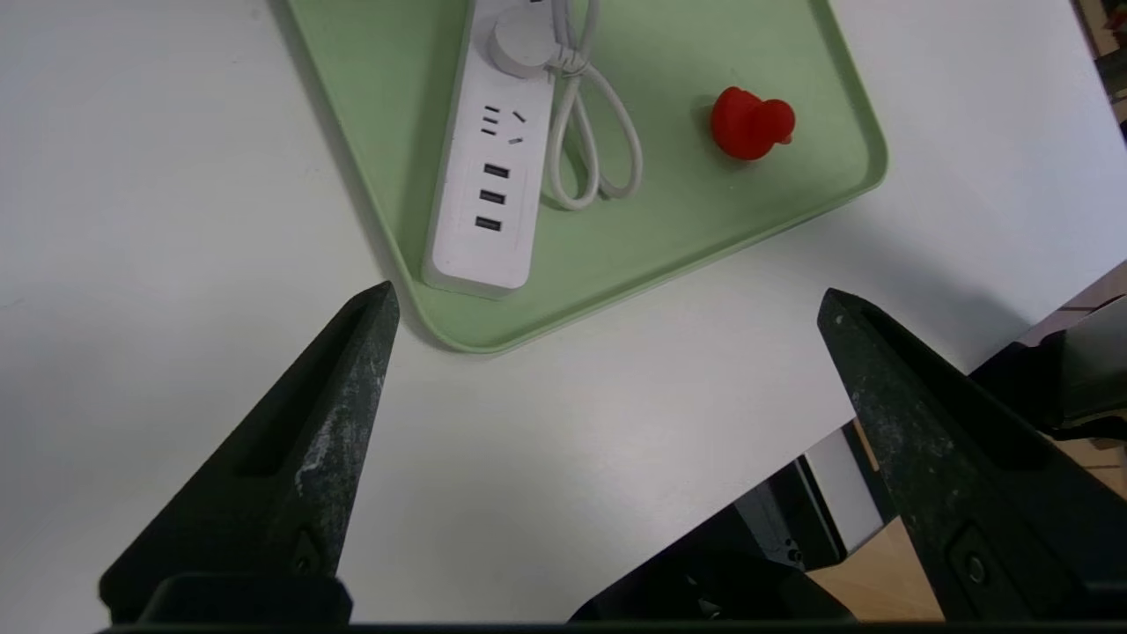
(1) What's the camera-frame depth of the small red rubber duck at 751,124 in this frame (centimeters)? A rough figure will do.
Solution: 36 cm
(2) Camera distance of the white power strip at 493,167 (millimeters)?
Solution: 279 mm
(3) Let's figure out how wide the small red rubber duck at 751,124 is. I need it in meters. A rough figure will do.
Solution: 0.05 m
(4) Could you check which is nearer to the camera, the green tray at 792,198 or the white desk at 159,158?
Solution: the white desk
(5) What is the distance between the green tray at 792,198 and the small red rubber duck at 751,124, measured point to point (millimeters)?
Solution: 69 mm
